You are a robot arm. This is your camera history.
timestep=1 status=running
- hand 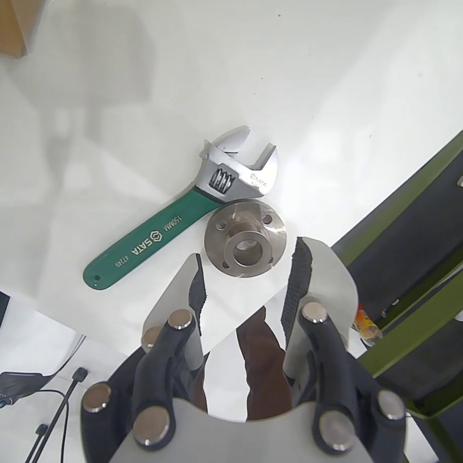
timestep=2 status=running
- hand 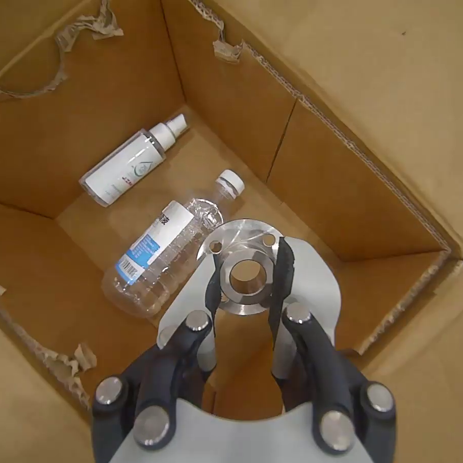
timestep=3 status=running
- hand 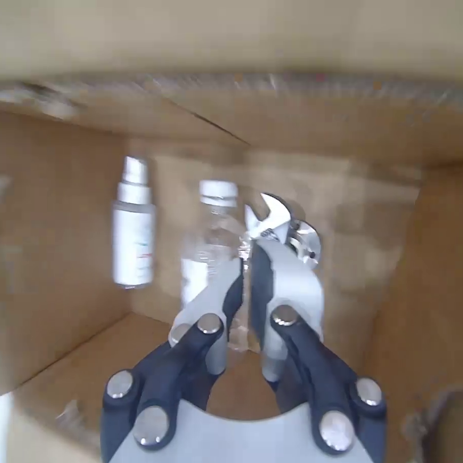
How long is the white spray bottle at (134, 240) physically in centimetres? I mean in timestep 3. 13.9 centimeters
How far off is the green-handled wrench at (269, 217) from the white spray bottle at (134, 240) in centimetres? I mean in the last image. 14.4 centimeters
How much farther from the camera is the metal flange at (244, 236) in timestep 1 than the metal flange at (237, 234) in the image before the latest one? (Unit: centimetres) 2.1 centimeters
